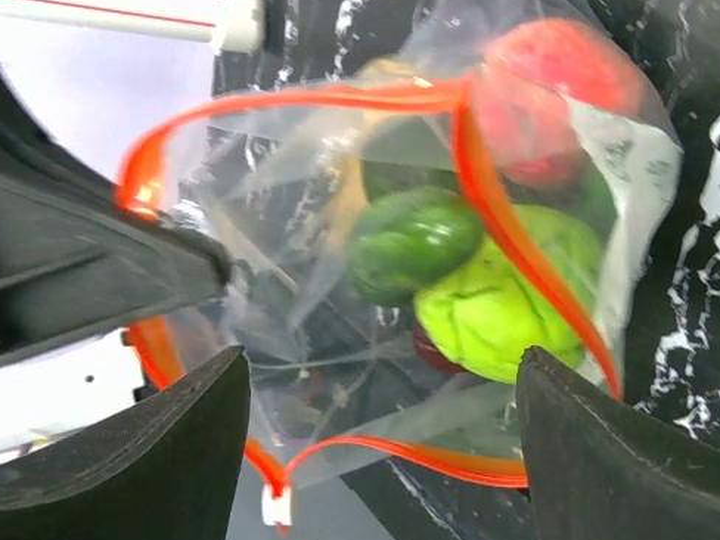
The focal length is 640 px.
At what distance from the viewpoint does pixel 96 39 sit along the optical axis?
26.43 inches

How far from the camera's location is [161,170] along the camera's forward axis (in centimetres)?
18.8

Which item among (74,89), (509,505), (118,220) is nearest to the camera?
(118,220)

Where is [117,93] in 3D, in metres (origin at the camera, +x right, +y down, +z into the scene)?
(-0.263, -0.191, 0.706)

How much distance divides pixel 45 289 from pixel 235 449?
99 millimetres

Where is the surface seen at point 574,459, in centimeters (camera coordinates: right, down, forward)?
(3.4, 3.0, 9.8)

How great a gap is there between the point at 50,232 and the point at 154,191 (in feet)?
0.106

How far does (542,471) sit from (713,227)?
205 mm

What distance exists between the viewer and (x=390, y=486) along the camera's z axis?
1.612 ft

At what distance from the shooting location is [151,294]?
192 millimetres

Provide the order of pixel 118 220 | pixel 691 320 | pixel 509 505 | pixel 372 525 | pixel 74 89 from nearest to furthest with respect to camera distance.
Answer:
pixel 118 220, pixel 691 320, pixel 509 505, pixel 372 525, pixel 74 89

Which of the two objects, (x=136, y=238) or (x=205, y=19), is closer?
(x=136, y=238)

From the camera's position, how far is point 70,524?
0.065 metres

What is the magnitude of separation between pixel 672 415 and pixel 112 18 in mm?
498

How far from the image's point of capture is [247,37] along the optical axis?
1.941 feet

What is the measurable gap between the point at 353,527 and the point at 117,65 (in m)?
0.527

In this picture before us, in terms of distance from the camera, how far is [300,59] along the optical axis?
0.560 metres

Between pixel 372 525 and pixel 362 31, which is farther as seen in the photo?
pixel 372 525

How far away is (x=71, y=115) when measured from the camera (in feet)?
2.268

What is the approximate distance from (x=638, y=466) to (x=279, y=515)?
0.175 m

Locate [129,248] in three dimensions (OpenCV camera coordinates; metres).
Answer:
(-0.067, -0.006, 0.188)

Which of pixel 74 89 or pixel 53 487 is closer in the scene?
pixel 53 487

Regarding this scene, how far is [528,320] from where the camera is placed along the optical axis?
20.8 cm
